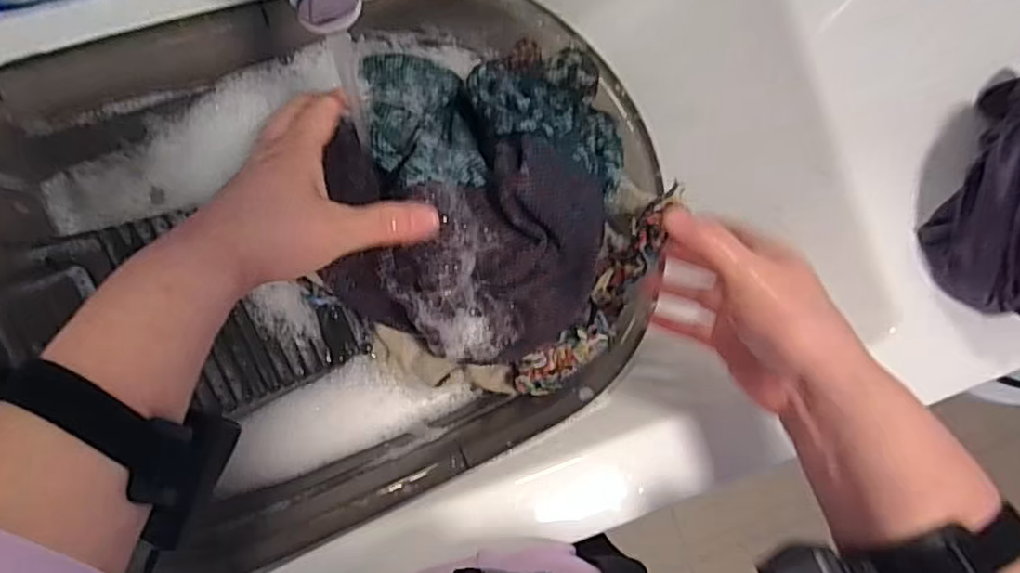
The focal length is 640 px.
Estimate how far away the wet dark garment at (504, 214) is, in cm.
43.3
